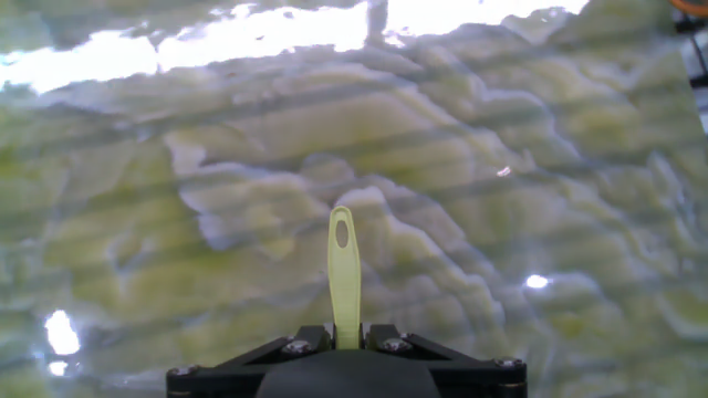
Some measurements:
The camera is 30.6 cm above the table.
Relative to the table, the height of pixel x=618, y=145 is 0.0 cm.
